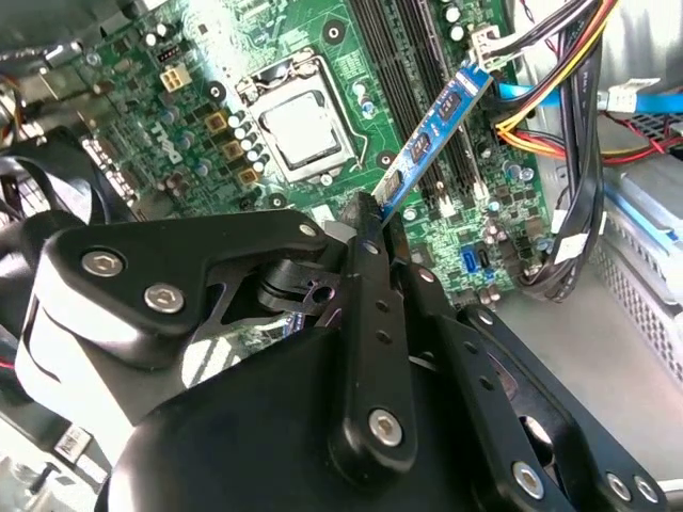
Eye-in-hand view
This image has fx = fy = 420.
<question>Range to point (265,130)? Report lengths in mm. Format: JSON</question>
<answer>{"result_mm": 244}</answer>
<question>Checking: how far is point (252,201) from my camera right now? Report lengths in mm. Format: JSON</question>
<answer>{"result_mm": 275}</answer>
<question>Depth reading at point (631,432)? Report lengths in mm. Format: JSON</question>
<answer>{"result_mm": 190}</answer>
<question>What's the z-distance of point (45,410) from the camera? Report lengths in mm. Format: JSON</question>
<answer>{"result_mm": 174}</answer>
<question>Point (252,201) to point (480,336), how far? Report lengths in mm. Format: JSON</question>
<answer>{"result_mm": 195}</answer>
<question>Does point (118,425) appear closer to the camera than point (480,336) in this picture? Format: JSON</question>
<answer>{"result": true}</answer>
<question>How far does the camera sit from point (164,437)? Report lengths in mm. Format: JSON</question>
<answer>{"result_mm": 56}</answer>
